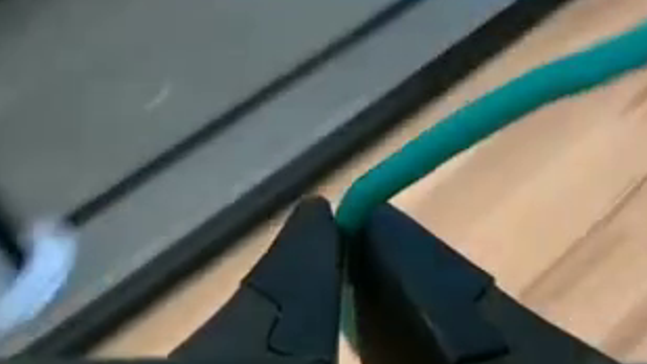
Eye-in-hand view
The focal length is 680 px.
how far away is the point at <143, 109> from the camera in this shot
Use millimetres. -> Maybe 2009 millimetres.
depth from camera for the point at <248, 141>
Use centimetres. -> Somewhere near 179.1 centimetres.
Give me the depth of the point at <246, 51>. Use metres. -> Around 2.124 metres.
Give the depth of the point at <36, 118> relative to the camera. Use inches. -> It's roughly 83.1 inches from the lens.
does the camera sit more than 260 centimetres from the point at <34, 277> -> No
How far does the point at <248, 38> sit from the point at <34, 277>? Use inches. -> Roughly 40.6 inches in a straight line.
